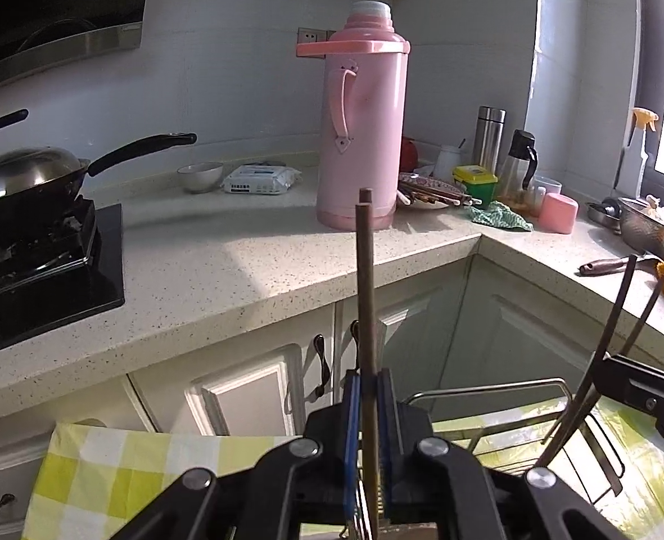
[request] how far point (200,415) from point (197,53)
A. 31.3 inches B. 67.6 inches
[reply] A
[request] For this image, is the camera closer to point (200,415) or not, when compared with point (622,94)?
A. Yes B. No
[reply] A
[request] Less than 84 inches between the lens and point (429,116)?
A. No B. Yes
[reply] B
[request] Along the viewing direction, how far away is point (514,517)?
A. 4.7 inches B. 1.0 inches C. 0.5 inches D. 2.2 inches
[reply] D
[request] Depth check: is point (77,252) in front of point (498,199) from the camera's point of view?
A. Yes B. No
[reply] A
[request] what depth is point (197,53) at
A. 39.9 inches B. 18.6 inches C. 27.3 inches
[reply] C
